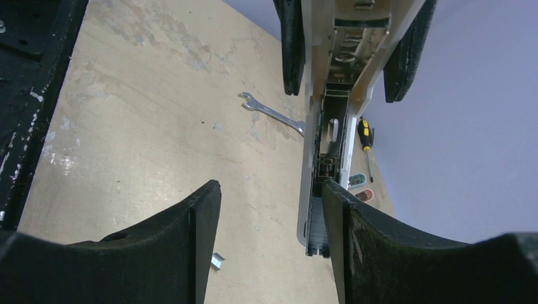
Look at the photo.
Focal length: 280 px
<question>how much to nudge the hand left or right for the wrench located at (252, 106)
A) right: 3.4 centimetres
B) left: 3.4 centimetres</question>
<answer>B</answer>
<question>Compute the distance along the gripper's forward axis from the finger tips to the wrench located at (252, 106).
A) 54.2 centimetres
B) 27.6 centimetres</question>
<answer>B</answer>
